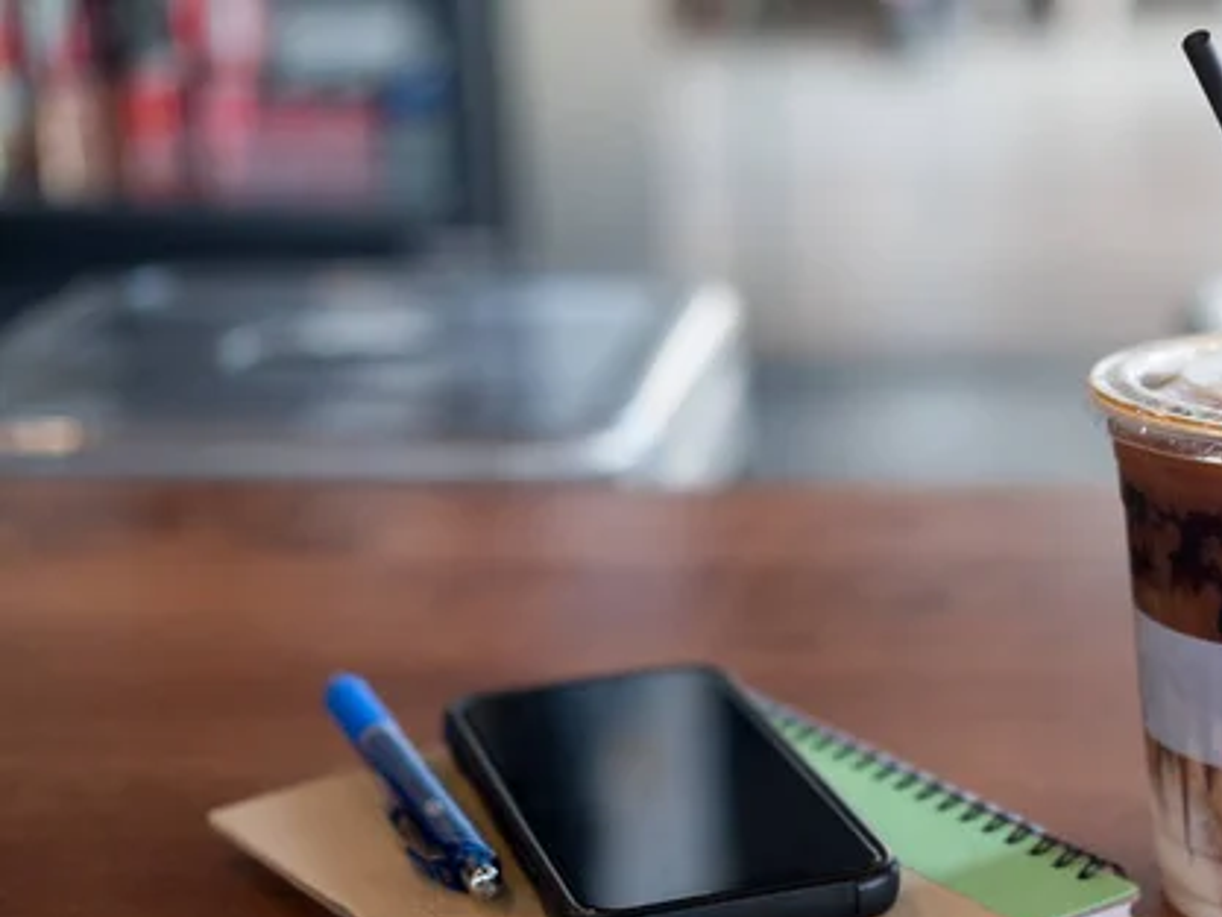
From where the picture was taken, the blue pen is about 76.7 cm away.
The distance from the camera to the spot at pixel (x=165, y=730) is 87.2 cm.
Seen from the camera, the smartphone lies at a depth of 74.6 cm.
